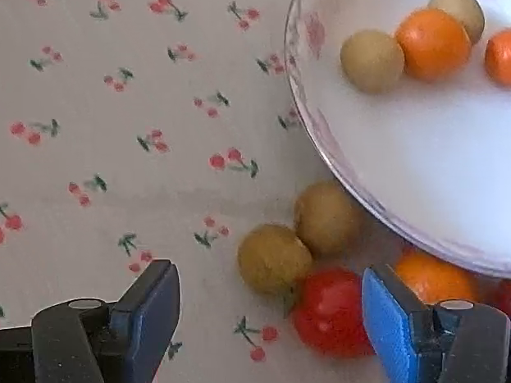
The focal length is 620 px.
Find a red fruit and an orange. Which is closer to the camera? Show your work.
Red fruit: pixel (328, 316), depth ≈ 19.5 cm
Orange: pixel (433, 41), depth ≈ 26.1 cm
Compare the depths: 19.5 < 26.1
Closer to the camera: red fruit
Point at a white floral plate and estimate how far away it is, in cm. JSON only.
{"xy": [502, 182], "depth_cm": 26.0}
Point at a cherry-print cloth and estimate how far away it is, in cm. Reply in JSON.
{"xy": [41, 97], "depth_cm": 24.0}
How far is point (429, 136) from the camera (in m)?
0.265
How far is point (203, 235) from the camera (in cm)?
22.5
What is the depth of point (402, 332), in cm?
10.4
